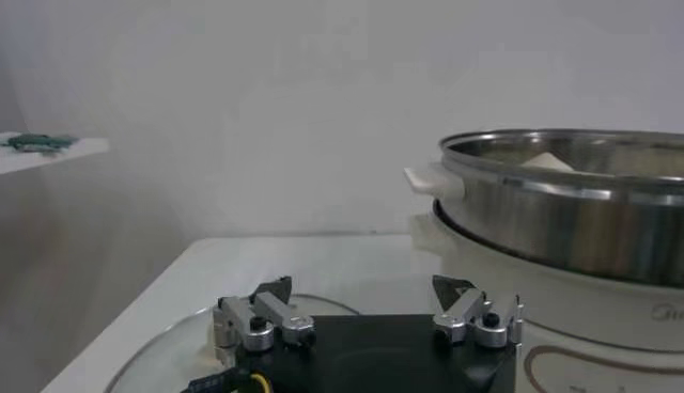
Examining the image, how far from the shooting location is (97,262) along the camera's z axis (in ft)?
2.427

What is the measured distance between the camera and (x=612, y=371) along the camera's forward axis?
0.259 metres

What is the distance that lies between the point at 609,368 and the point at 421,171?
218 mm

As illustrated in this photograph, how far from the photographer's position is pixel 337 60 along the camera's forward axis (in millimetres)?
613

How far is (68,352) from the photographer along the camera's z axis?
81.0cm

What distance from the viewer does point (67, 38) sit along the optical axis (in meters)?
0.609

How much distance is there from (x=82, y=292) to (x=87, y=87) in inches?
17.31

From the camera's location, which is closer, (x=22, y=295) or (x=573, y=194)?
(x=573, y=194)

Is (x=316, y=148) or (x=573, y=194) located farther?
(x=316, y=148)

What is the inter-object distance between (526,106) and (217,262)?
0.615 m

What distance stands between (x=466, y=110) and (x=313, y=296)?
423 mm

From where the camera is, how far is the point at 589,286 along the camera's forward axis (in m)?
0.248

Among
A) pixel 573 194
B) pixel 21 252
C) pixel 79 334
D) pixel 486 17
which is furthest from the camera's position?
pixel 79 334

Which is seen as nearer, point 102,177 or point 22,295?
point 102,177

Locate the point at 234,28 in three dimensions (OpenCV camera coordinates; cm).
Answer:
(-19.1, -29.5, 60.1)

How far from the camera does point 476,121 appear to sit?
2.104 ft

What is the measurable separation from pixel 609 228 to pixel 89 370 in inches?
19.87

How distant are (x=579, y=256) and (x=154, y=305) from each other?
50.8 cm

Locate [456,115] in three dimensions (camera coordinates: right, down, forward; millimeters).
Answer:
(203, -153, 639)

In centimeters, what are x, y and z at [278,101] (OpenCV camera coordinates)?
(-12.1, -17.8, 63.7)

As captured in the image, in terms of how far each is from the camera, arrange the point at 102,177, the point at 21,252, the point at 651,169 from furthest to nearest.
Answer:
the point at 21,252, the point at 102,177, the point at 651,169

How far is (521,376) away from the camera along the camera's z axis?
0.967 feet

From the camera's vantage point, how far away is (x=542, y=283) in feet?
0.880
